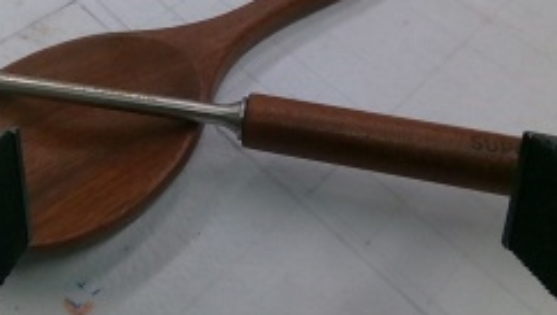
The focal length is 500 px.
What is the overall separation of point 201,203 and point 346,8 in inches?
4.34

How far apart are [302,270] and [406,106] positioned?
77 mm

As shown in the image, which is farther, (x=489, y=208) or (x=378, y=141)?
(x=489, y=208)

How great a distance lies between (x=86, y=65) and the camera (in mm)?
170

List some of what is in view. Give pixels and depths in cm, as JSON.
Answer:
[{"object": "brown wooden handle", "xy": [374, 141], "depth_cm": 15.2}, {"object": "dark wooden rice paddle", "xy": [109, 132], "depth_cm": 16.0}]

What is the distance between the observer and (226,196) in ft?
0.544

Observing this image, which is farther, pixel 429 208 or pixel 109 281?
pixel 429 208

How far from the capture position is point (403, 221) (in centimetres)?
17.1

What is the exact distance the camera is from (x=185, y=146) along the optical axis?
0.520 ft

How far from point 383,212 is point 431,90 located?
0.058m

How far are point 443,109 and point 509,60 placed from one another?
42 mm

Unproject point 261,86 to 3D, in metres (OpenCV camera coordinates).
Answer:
(-0.007, -0.027, 0.190)

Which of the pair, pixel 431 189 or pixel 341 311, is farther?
pixel 431 189

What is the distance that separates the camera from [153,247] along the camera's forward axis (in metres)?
0.154

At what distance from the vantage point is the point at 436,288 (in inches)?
6.37

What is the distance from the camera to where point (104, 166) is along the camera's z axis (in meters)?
0.152

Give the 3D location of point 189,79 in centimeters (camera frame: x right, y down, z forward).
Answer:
(-3.1, -2.7, 16.9)

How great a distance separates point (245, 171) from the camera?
0.171 metres
